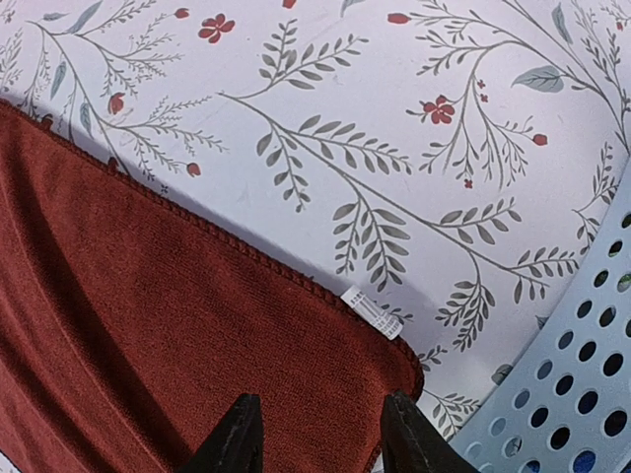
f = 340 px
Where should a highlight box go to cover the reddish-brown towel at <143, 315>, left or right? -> left
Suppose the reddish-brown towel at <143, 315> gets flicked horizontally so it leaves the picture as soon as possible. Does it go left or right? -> left
